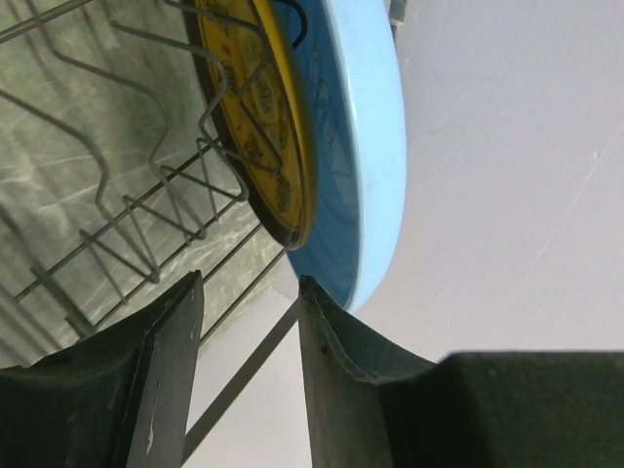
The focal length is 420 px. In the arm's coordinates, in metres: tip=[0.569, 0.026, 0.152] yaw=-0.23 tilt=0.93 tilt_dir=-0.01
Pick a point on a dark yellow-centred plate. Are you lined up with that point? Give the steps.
Dark yellow-centred plate: pixel (263, 126)
Going straight down, the gripper lands at: (38, 162)
Gap right in the picture ≈ 0.082 m
Gap up in the picture ≈ 0.013 m
Picture right, in the arm's axes = (cos(yaw), sin(yaw)) = (cos(-0.23), sin(-0.23)) = (0.974, -0.228)
Picture up, in the arm's axes = (-sin(yaw), cos(yaw)) = (0.228, 0.974)
Move = gap right × picture right + gap up × picture up = 0.082 × (0.974, -0.228) + 0.013 × (0.228, 0.974) = (0.083, -0.006) m
Target = tip + move = (0.569, 0.026) + (0.083, -0.006) = (0.652, 0.020) m
Distance to move = √(0.083² + (-0.006)²) = 0.083 m
Lined up (within 0.02 m)? 0.083 ≥ 0.02, so no
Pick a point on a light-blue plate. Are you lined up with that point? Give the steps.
Light-blue plate: pixel (361, 147)
Going straight down, the gripper lands at: (38, 162)
Gap right in the picture ≈ 0.025 m
Gap up in the picture ≈ 0.051 m
Picture right, in the arm's axes = (cos(yaw), sin(yaw)) = (cos(-0.23), sin(-0.23)) = (0.974, -0.228)
Picture up, in the arm's axes = (-sin(yaw), cos(yaw)) = (0.228, 0.974)
Move = gap right × picture right + gap up × picture up = 0.025 × (0.974, -0.228) + 0.051 × (0.228, 0.974) = (0.036, 0.044) m
Target = tip + move = (0.569, 0.026) + (0.036, 0.044) = (0.605, 0.070) m
Distance to move = √(0.036² + 0.044²) = 0.057 m
Lined up (within 0.02 m)? 0.057 ≥ 0.02, so no
